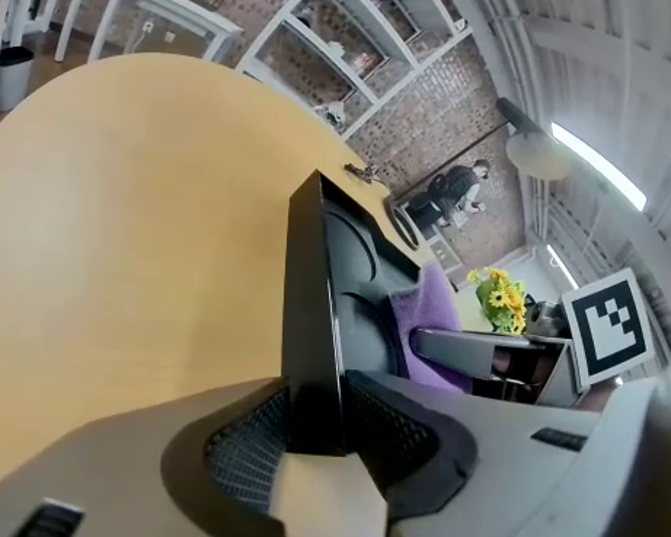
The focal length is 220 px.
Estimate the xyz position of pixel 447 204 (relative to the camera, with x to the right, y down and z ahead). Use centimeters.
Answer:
(133.2, -74.9, 241.2)

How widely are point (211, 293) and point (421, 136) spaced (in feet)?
9.592

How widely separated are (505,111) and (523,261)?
580.2cm

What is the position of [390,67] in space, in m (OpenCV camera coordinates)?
(0.556, -1.905, 1.624)

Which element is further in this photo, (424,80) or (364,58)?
(424,80)

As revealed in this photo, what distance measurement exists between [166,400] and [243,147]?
251 millimetres

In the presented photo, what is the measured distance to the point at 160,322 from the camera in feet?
0.290

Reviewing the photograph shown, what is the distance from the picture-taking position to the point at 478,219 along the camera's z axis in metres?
3.644

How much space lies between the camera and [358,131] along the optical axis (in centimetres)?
216.8

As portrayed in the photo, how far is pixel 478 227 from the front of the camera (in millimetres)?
3842

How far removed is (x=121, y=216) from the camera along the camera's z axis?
0.094 m

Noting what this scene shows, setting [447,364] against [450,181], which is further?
[450,181]

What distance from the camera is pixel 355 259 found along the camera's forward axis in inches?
6.89

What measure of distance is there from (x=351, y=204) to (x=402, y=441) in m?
0.192

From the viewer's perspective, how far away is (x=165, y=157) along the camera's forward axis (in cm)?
13.4

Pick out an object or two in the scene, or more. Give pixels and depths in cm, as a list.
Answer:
- cloth [433,296]: 20.6 cm

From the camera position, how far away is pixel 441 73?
1.731 m

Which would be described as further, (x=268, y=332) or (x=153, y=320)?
(x=268, y=332)
